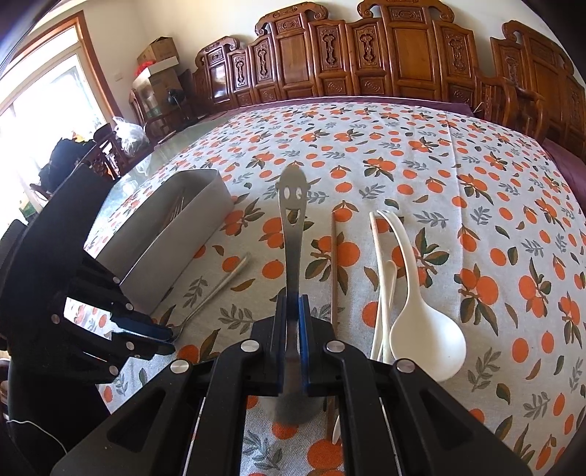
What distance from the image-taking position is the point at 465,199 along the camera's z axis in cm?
20.5

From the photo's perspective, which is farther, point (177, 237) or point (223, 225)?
point (223, 225)

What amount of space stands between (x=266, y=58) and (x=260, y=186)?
4.620 feet

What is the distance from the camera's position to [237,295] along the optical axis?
0.20m

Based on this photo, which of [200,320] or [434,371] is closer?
[434,371]

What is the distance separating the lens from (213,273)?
226 mm

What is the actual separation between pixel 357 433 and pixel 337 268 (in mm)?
157

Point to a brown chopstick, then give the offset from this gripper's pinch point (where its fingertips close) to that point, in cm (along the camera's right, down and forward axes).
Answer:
(334, 263), offset (3.7, -2.3, 6.7)

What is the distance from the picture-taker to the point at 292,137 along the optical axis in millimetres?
418

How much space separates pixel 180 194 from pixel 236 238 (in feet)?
0.51

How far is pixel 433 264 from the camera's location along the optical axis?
0.17 m

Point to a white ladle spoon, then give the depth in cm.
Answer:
(425, 329), 13.1 cm

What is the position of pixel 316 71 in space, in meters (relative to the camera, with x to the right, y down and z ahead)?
(0.146, -1.027, 1.016)

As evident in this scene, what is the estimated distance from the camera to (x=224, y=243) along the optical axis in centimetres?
25.2

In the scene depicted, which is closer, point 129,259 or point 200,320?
point 200,320

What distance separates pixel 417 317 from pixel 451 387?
0.200 feet

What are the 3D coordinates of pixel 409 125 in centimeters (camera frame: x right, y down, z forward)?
(23.7, -24.5, 36.0)

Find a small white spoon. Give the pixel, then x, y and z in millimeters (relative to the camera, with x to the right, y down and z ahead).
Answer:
(386, 289), at (74, 33, 163)

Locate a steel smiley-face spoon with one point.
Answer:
[291, 219]

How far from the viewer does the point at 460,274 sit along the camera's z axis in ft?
0.50

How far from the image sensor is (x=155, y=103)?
1385 mm
